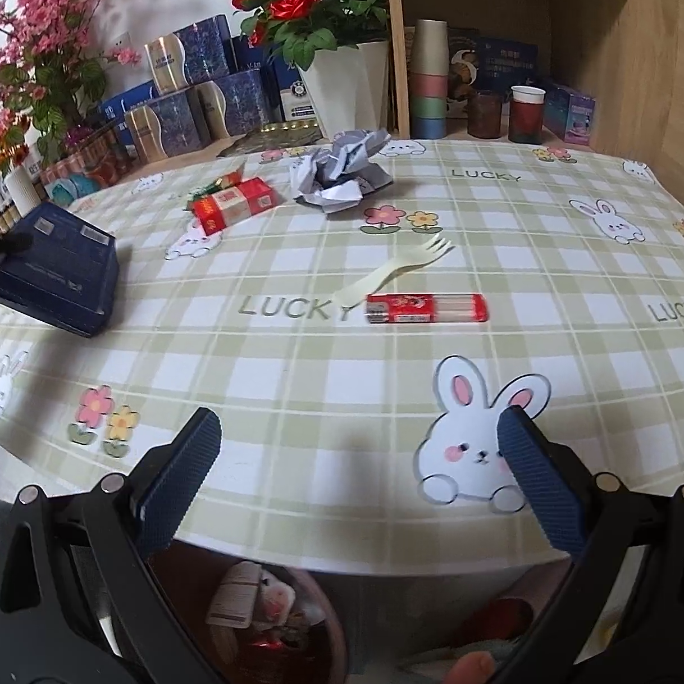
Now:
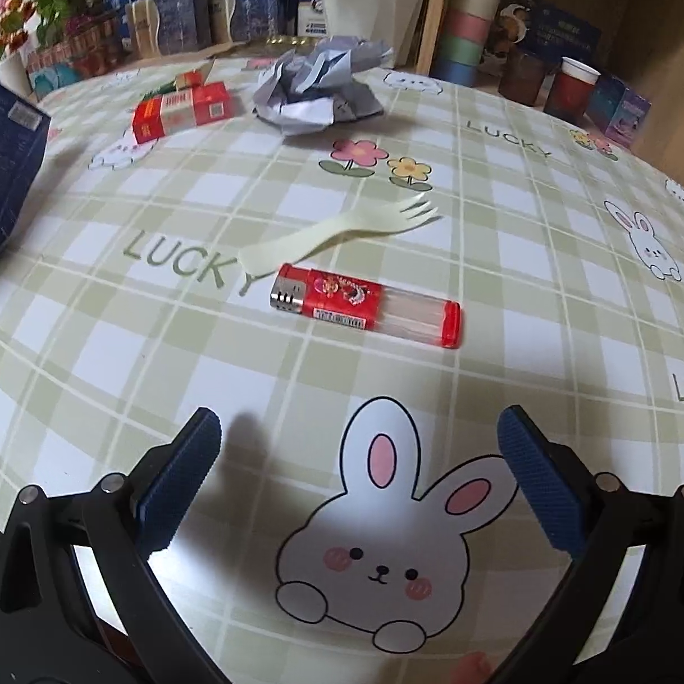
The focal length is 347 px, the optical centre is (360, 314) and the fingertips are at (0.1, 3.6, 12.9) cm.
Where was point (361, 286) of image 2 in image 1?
[420, 297]
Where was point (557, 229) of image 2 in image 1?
[535, 233]
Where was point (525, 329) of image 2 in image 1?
[528, 301]
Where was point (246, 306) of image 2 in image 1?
[350, 325]
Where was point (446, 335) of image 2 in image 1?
[478, 314]
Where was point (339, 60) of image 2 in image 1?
[357, 151]
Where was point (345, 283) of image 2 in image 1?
[410, 298]
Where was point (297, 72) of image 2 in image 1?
[326, 164]
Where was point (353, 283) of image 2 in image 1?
[415, 297]
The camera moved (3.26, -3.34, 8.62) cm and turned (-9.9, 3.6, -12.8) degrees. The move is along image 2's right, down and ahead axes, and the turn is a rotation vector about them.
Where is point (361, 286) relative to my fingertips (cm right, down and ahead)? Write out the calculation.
Same point in image 1: (420, 297)
Lens distortion: small
With the camera's turn undone = (420, 297) rotated by (9.9, -3.6, 12.8) degrees = (408, 248)
Disparity in x = 408 - 361 = 47 px
Pixels from centre = 408 - 360 = 48 px
Depth = (focal length · move right - pixels from centre · move ahead) / disparity = (347 · 3.26 - 48 · 8.62) / 47 = (1131.22 - 413.76) / 47 = 717.46 / 47 = 15.3 cm
Right of the camera = (x - centre x) · depth / focal length = (361 - 360) · 15.3 / 347 = 0.0 cm
Down from the camera = (y - centre y) · depth / focal length = (286 - 314) · 15.3 / 347 = -1.2 cm
From the fingertips = (right, down, depth) - fingertips = (0.0, -1.2, 15.3) - (0.1, 3.6, 12.9) = (-0.1, -4.8, 2.4) cm
Would closing now pinch that exact spot? no
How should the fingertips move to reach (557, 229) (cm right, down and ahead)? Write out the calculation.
Same point in image 1: (535, 233)
Lens distortion: too large to triangulate
Depth by eye ≈ 21.4 cm
Right of the camera ≈ 14.1 cm
Down from the camera ≈ -6.1 cm
From the fingertips = (right, down, depth) - fingertips = (14.1, -6.1, 21.4) - (0.1, 3.6, 12.9) = (14.0, -9.7, 8.5) cm
Would closing now pinch that exact spot? no
